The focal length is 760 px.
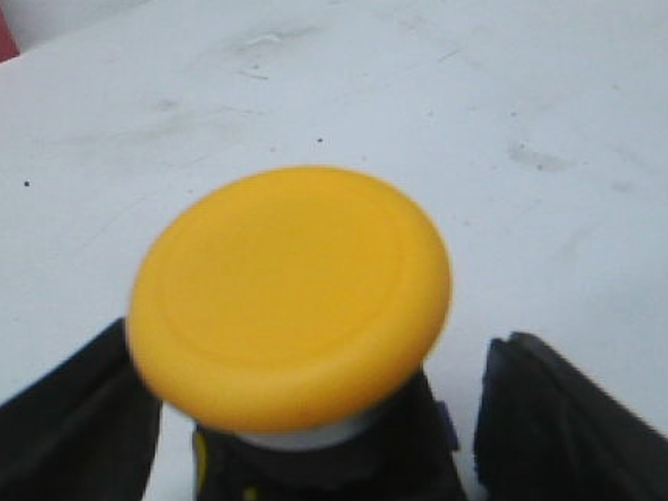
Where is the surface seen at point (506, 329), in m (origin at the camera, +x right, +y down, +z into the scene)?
(0.037, 0.017, 0.164)

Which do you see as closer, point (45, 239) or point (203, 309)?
point (203, 309)

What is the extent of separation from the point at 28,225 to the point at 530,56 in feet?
0.505

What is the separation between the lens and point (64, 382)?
0.093 m

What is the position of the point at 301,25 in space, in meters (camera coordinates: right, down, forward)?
(-0.011, -0.078, 0.260)

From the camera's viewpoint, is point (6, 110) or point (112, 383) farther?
point (6, 110)

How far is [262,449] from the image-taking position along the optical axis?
99 mm

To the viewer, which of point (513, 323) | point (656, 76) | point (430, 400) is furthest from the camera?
point (656, 76)

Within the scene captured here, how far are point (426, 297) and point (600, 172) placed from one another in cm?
12.8

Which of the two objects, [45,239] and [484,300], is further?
[45,239]

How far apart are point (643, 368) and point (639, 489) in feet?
0.268

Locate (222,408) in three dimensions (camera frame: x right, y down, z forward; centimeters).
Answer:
(-1.1, 1.5, 7.5)

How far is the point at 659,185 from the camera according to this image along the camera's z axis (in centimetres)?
18.6

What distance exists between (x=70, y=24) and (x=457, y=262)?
0.614ft

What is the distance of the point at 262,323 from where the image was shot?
0.258 feet

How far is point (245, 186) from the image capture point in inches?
3.63

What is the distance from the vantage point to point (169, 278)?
8.4 cm

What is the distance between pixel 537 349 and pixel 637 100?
5.14 inches

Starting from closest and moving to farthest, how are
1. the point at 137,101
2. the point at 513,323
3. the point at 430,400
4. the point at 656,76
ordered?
the point at 430,400 < the point at 513,323 < the point at 656,76 < the point at 137,101

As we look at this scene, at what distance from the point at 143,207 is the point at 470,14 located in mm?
126

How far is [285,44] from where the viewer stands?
0.254 metres

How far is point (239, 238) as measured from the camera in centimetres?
8.7

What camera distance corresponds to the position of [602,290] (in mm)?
167
